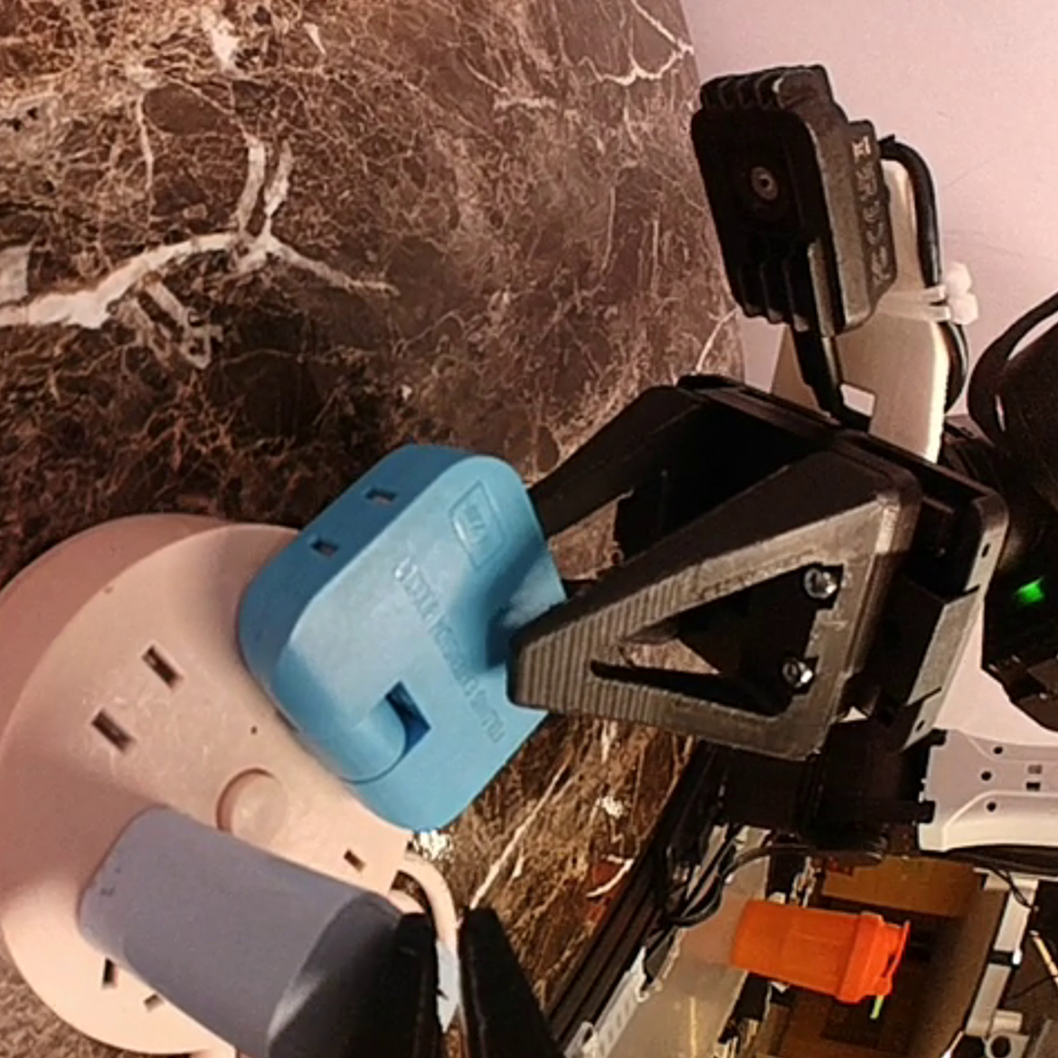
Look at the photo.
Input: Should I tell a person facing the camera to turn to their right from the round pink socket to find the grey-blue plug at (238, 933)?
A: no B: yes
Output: A
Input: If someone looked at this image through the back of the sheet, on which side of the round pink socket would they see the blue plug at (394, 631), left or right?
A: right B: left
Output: B
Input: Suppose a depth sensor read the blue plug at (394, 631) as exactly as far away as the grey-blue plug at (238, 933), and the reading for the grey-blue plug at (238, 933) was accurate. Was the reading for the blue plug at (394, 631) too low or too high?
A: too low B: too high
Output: A
